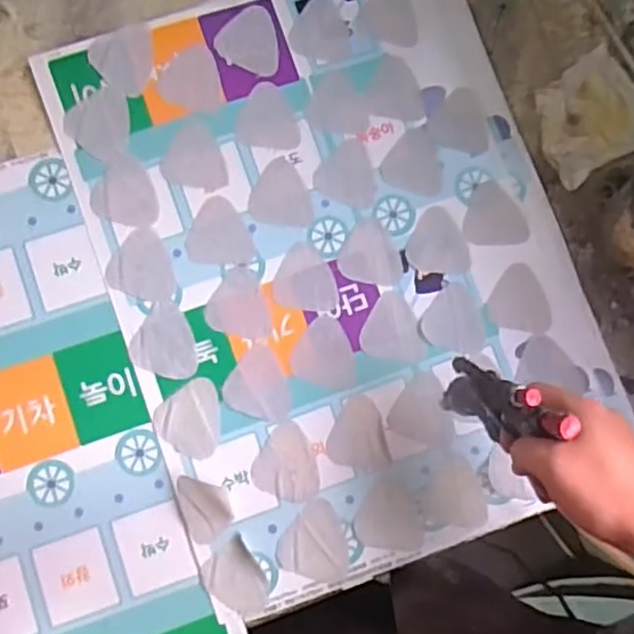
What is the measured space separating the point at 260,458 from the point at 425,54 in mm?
403

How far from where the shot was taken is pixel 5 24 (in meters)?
0.61

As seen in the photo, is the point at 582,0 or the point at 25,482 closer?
the point at 25,482

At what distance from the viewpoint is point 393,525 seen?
1.887 ft

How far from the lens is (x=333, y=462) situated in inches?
22.93

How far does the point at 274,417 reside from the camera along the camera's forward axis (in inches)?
23.03

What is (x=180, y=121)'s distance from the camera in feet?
1.99

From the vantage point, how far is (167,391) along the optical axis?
1.940 feet

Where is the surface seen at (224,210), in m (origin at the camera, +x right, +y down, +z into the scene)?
(-0.084, -0.096, 0.605)

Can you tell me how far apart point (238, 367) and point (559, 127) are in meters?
0.37

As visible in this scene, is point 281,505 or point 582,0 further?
point 582,0

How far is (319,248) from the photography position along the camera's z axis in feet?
1.98

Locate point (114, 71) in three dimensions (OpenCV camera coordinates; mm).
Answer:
(-183, -223, 606)

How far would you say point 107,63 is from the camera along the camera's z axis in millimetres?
607

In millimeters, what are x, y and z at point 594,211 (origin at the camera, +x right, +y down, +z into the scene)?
(251, -95, 605)

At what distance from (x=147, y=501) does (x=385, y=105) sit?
1.363 feet

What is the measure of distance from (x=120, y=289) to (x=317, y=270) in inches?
6.93

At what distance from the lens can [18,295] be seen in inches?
23.43

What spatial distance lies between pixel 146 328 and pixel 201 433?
0.10 metres

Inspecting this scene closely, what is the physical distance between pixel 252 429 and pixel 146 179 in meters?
0.24
